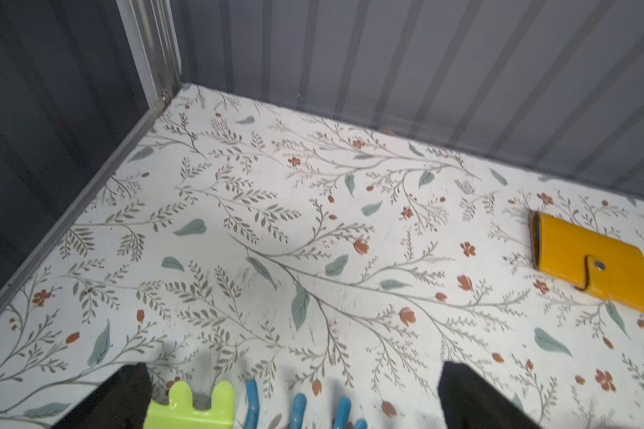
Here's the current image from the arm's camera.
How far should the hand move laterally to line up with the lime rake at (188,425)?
70 mm to the left

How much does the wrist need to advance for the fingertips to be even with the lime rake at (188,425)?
around 63 mm

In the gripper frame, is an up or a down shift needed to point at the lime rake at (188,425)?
down

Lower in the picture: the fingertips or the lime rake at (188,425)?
the lime rake at (188,425)

